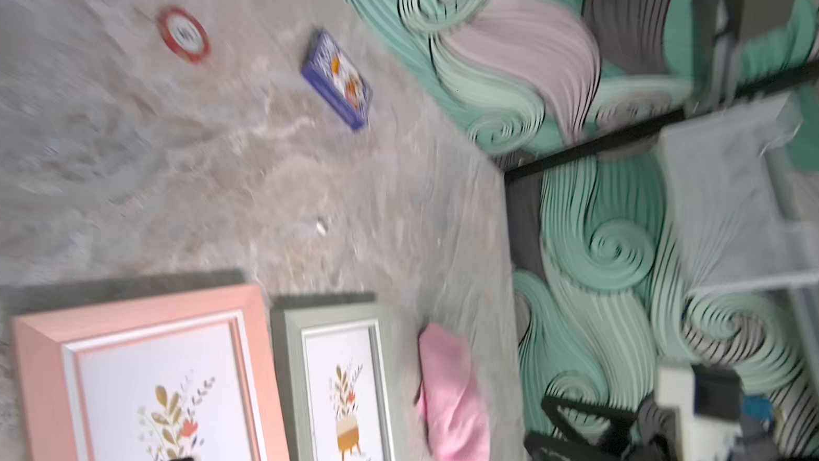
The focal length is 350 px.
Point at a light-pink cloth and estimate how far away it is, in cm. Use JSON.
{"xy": [449, 404], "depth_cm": 43.7}
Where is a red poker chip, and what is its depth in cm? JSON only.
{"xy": [185, 37], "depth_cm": 28.3}
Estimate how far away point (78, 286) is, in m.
0.208
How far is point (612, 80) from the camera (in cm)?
61.7
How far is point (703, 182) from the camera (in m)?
0.597
